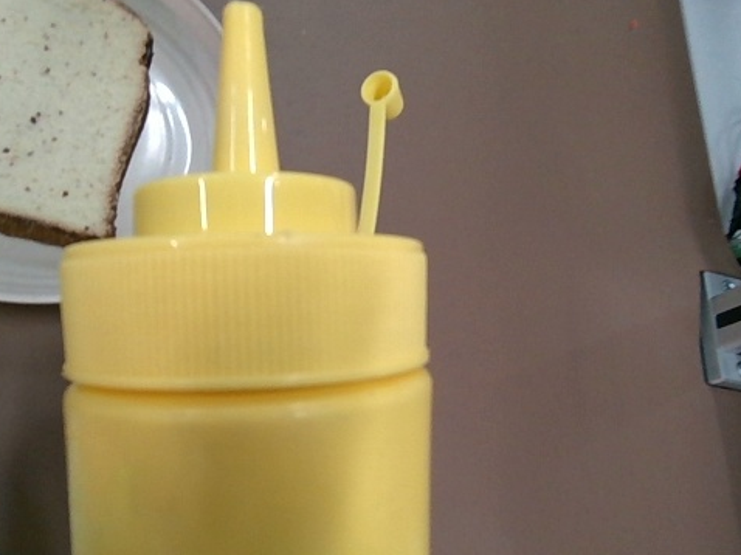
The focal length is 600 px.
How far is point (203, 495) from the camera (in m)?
0.08
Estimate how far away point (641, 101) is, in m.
0.45
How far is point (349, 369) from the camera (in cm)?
8.3
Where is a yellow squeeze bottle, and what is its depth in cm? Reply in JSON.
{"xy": [250, 391], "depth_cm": 8.0}
